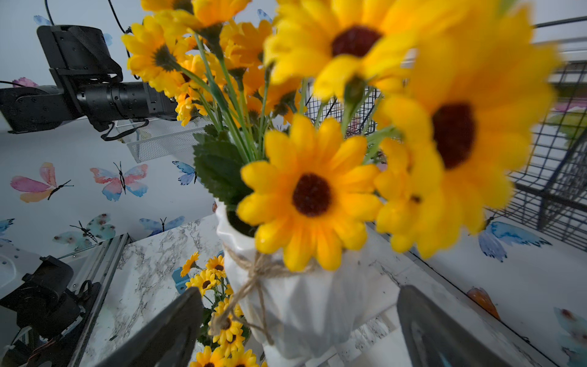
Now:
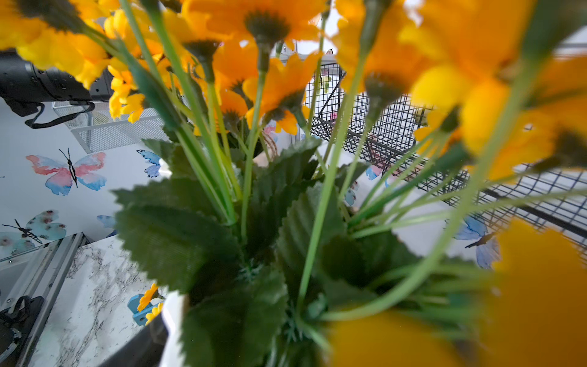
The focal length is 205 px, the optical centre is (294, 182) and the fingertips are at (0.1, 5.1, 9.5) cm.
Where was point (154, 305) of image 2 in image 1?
[191, 276]
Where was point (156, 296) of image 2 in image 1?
[193, 266]
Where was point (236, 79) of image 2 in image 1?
[255, 88]
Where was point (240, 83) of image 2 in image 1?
[257, 89]
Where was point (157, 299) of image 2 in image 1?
[195, 268]
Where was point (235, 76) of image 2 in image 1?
[255, 87]
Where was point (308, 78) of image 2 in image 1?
[297, 83]
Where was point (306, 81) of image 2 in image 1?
[295, 86]
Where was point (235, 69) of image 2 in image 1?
[255, 83]
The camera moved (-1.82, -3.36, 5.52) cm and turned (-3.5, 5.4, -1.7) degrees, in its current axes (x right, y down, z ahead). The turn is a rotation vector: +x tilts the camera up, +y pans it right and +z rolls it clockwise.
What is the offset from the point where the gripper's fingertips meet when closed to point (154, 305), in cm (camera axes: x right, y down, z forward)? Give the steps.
In image 1: (191, 276)
Lens distortion: small
With the camera's turn undone = (191, 276) rotated by (3.5, -5.4, 1.7) degrees = (166, 262)
Parallax in y = 262 - 305 = -43 px
Pixels from centre = 262 - 182 = 80 px
Depth = (focal length × move down - pixels from centre × move ahead) / parallax = (205 × (-3.36) - 80 × 5.52) / (-43) = (-688.8 - 441.6) / (-43) = -1130.4 / (-43) = 26.3 cm
Right of the camera ≈ -18.0 cm
Down from the camera ≈ 14.7 cm
Offset = (right, down, depth) - fingertips = (-18.0, 14.7, 26.3) - (0.1, 5.1, 9.5) = (-18.1, 9.6, 16.8) cm
Is that point where the fingertips would close? no
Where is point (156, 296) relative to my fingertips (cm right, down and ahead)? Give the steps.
In image 1: (193, 266)
Lens distortion: small
With the camera's turn undone = (193, 266) rotated by (3.5, -5.4, 1.7) degrees = (168, 252)
Parallax in y = 252 - 296 = -44 px
Pixels from centre = 252 - 182 = 70 px
Depth = (focal length × move down - pixels from centre × move ahead) / parallax = (205 × (-3.36) - 70 × 5.52) / (-44) = (-688.8 - 386.4) / (-44) = -1075.2 / (-44) = 24.4 cm
Right of the camera ≈ -16.5 cm
Down from the camera ≈ 12.6 cm
Offset = (right, down, depth) - fingertips = (-16.5, 12.6, 24.4) - (0.1, 5.1, 9.5) = (-16.6, 7.5, 14.9) cm
Is that point where the fingertips would close? no
